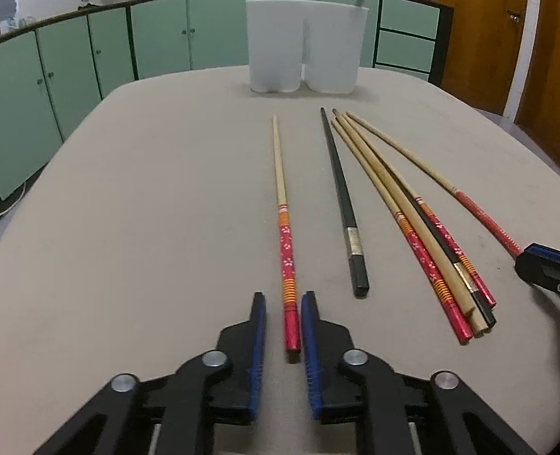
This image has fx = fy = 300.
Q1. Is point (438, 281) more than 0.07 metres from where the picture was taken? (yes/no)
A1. yes

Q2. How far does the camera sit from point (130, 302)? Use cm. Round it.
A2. About 13 centimetres from the camera.

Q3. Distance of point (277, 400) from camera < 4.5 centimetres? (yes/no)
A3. no

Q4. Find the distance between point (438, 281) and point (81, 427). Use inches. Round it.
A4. roughly 6 inches

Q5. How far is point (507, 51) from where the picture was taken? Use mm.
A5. 1646 millimetres or so.

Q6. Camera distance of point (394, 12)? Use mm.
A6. The camera is 1341 millimetres from point (394, 12).

